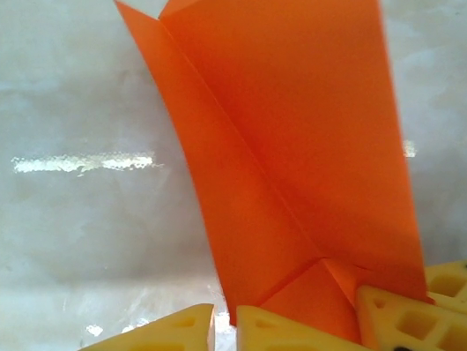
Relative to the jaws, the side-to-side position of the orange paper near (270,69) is 11 mm right.
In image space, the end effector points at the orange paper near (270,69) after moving up.
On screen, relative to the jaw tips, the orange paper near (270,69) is higher.
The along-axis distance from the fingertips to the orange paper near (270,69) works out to 29 mm.
